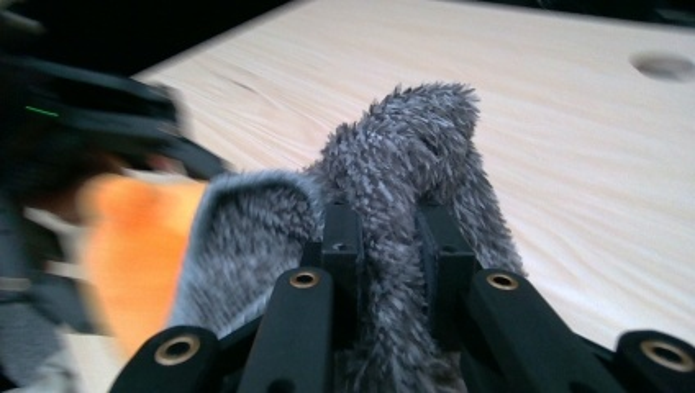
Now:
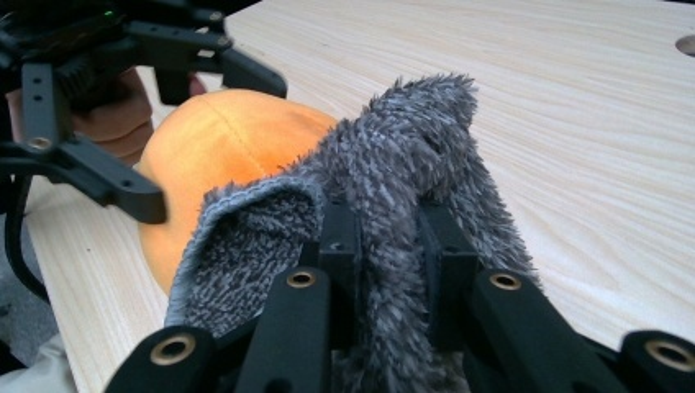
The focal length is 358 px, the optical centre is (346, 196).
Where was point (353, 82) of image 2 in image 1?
[342, 102]
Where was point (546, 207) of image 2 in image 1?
[521, 216]
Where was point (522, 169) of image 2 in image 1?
[499, 181]
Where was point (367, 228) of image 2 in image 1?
moved
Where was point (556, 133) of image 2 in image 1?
[530, 147]
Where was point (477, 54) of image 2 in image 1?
[458, 74]
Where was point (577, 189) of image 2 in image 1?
[549, 199]
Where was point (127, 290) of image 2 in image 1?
hidden
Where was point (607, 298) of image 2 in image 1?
[575, 299]
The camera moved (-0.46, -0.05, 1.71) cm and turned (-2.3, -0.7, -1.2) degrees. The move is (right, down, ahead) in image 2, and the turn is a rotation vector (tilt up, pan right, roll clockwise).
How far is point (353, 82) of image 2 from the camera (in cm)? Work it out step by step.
In image 1: (342, 102)
Lens distortion: small
Corrected for the turn = (342, 102) rotated by (2.3, 0.7, 1.2) degrees = (348, 86)
Parallax in x = 348 - 353 = -5 px, too small to triangulate
Depth by eye ≈ 36.3 cm
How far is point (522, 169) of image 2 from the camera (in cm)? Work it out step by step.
In image 1: (499, 181)
Lens distortion: small
Corrected for the turn = (499, 181) rotated by (2.3, 0.7, 1.2) degrees = (505, 170)
Parallax in x = 505 - 522 = -17 px
Pixels from centre = 505 - 346 = 159 px
Depth = (focal length * move right - pixels from centre * move ahead) / parallax = (358 * (-0.46) - 159 * 1.71) / (-17) = (-164.68 - 271.89) / (-17) = -436.57 / (-17) = 25.7 cm
